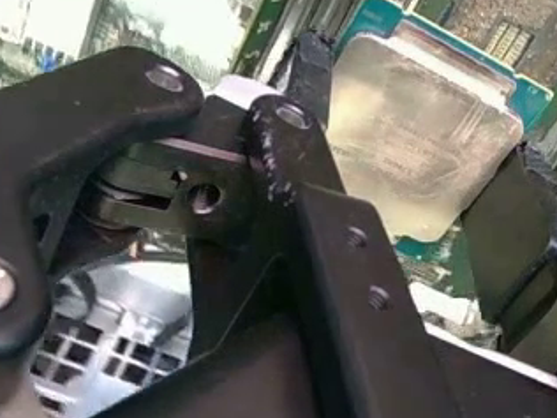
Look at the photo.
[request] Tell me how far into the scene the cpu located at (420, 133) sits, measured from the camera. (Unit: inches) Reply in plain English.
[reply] The distance between the lens and the cpu located at (420, 133) is 5.6 inches.
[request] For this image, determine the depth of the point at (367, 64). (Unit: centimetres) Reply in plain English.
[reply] The point at (367, 64) sits 13.4 centimetres from the camera.
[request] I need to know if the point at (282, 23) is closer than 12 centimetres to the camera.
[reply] No.
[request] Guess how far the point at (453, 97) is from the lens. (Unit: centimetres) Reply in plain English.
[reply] The point at (453, 97) sits 13.6 centimetres from the camera.
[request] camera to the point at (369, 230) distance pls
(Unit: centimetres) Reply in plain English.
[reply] In camera coordinates, the point at (369, 230) has a depth of 8.9 centimetres.
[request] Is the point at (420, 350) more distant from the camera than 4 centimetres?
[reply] Yes.
